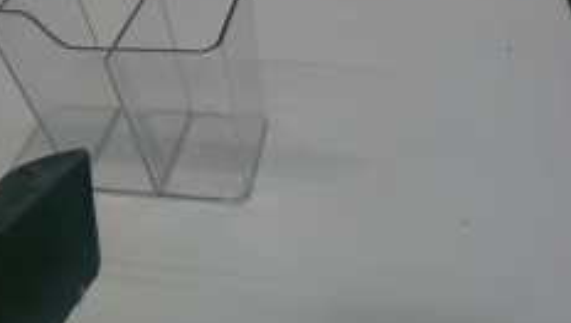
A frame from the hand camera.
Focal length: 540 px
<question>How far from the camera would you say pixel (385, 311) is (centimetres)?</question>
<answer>Roughly 21.2 cm from the viewpoint.</answer>
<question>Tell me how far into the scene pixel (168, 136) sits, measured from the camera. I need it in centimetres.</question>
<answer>It's about 23.0 cm away.</answer>
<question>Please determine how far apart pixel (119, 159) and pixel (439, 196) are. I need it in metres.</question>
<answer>That's roughly 0.147 m.</answer>
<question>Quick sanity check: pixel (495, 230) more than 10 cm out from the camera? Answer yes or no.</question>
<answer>yes</answer>
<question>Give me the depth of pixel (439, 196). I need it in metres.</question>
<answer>0.248 m.</answer>
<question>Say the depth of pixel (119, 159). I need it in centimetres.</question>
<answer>The camera is 24.3 cm from pixel (119, 159).</answer>
